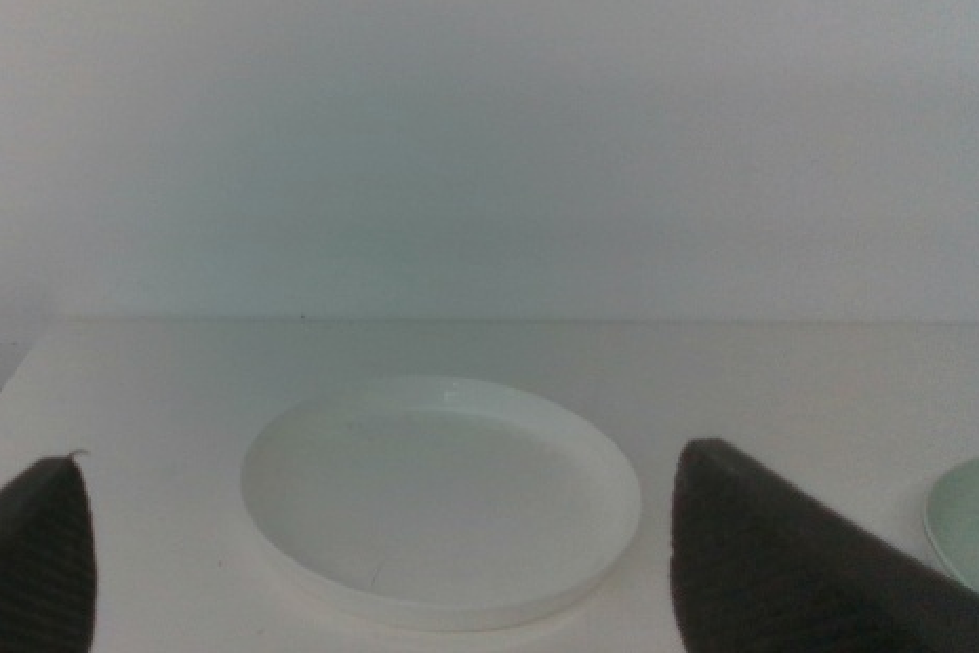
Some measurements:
- How far ahead, along the approach direction, is the white bowl at pixel 443,496 from the gripper fingers, in cm?
- 29.6 cm.
- Looking at the image, does the white bowl at pixel 443,496 sit to the right of the end effector?
- Yes.
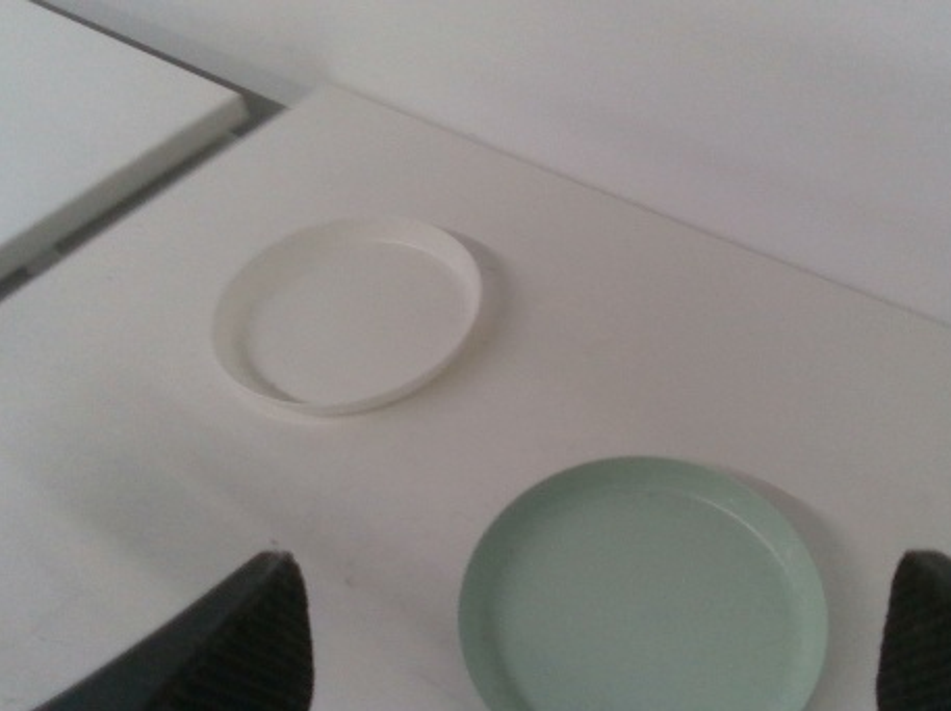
- How far ahead, along the approach direction, is the mint green bowl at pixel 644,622 from the gripper fingers, in cm?
- 31.5 cm.
- Looking at the image, does the mint green bowl sit to the right of the end effector?
- Yes.
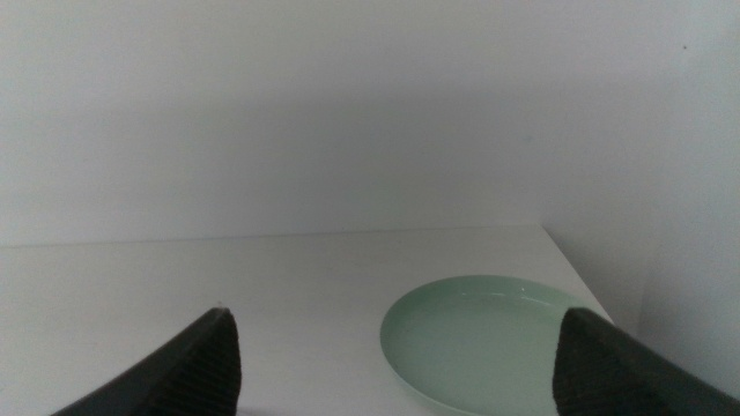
- How far ahead, along the approach direction, is the mint green bowl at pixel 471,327 from the gripper fingers, in cm?
- 29.5 cm.
- Looking at the image, does the mint green bowl sit to the right of the end effector?
- Yes.
